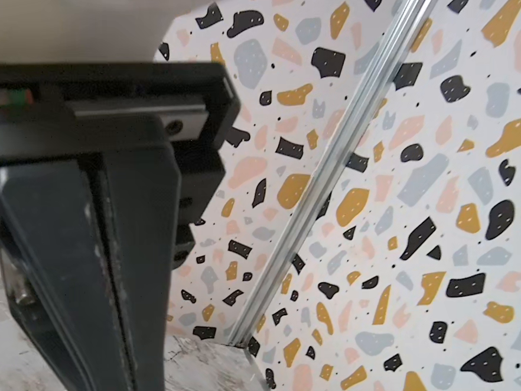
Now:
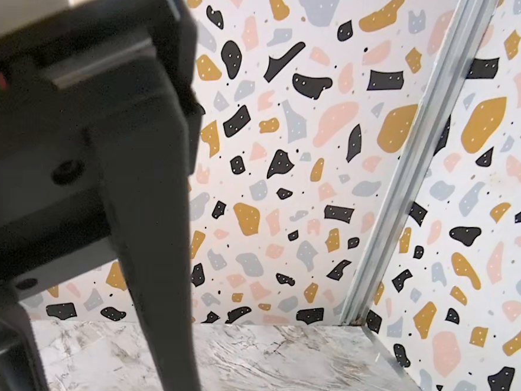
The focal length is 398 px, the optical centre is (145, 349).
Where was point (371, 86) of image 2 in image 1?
[278, 150]
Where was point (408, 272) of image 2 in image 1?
[284, 311]
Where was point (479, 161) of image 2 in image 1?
[345, 234]
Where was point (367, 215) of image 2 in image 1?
[261, 256]
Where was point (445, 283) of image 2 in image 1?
[309, 325]
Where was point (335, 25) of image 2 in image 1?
[258, 90]
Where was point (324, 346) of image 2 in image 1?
[212, 361]
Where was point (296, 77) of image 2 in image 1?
hidden
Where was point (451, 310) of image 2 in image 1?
[310, 347]
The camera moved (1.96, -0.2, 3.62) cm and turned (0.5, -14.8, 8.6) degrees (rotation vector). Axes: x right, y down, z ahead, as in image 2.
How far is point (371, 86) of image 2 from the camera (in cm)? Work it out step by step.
In image 1: (278, 150)
Lens distortion: small, but non-square pixels can throw off triangulation
Estimated depth ≈ 60.2 cm
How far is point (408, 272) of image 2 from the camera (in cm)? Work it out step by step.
In image 1: (284, 311)
Lens distortion: small
Without the rotation = (284, 311) rotated by (-0.5, 14.8, -8.6) degrees = (405, 278)
Parallax in y = 278 - 272 = 6 px, too small to triangulate
Estimated depth ≈ 67.7 cm
